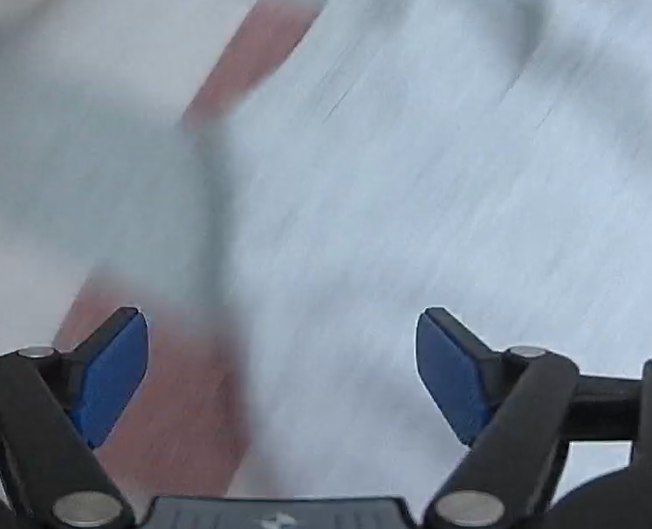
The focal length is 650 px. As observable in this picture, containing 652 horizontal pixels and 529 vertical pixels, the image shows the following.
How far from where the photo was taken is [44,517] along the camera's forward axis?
0.061m

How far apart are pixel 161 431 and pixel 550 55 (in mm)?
202

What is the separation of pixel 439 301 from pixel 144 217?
9.4 cm

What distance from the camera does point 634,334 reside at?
0.208 m

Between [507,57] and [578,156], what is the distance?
0.157 feet

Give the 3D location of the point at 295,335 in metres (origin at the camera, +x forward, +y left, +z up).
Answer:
(0.189, 0.009, -0.021)

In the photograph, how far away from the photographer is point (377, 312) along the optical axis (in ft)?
0.651

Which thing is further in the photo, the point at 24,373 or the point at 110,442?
the point at 110,442

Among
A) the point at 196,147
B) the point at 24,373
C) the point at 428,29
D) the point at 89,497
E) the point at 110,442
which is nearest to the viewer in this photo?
the point at 89,497

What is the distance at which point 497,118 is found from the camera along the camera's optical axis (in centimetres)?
22.9

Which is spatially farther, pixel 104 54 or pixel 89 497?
pixel 104 54

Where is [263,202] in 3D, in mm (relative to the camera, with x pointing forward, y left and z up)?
(198, 19, 19)

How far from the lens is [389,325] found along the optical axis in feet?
0.650

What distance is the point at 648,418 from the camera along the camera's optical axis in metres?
0.080

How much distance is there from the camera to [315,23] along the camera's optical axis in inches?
8.82

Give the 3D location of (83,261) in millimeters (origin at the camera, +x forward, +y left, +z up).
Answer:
(177, 69, 0)

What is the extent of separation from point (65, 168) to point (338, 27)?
0.110 m

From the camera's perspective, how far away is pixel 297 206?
0.663 feet

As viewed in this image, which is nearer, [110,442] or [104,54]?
[110,442]

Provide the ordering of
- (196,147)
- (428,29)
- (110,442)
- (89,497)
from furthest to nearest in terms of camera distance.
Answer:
(428,29), (196,147), (110,442), (89,497)

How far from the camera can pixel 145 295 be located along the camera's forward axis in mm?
178

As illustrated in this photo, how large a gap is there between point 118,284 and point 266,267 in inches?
1.72

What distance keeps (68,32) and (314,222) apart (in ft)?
0.348
